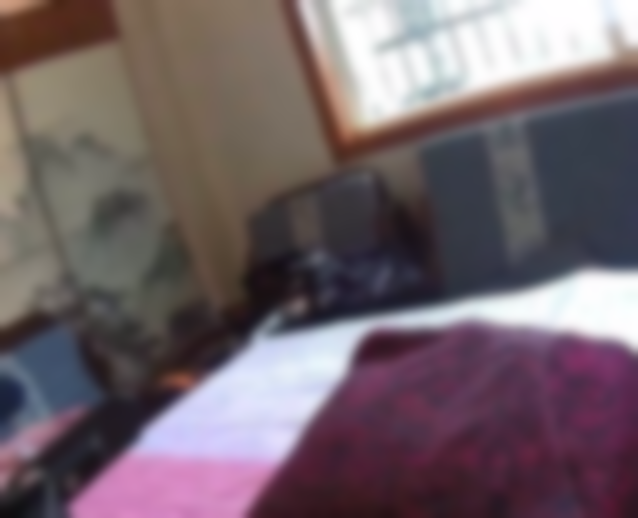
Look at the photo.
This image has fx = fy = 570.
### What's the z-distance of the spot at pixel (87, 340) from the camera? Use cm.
169

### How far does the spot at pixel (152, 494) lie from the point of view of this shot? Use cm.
56

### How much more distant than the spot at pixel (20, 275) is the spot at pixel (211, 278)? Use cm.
44

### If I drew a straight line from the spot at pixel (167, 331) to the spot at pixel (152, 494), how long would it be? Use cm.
168

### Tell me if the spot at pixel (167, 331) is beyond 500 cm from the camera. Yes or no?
No.

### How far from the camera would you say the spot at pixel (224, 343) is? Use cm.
191

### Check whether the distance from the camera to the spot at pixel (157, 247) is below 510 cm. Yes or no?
Yes.

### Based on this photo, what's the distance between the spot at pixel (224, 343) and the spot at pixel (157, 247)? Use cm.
55

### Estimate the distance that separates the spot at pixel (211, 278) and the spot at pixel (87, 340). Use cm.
72

